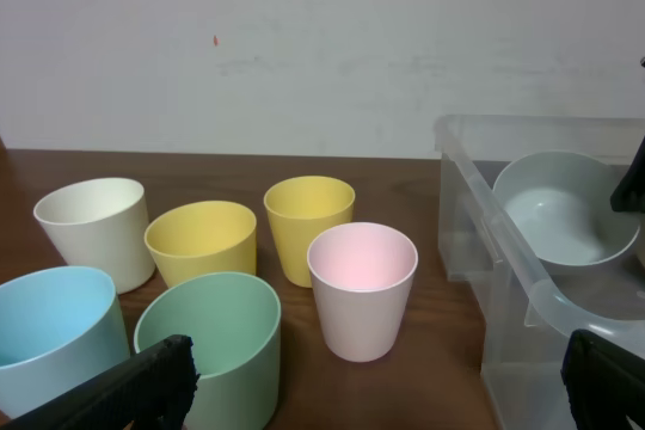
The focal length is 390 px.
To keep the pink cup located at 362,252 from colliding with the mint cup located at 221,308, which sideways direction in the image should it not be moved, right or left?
left

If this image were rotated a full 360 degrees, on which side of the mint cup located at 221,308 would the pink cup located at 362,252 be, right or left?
right

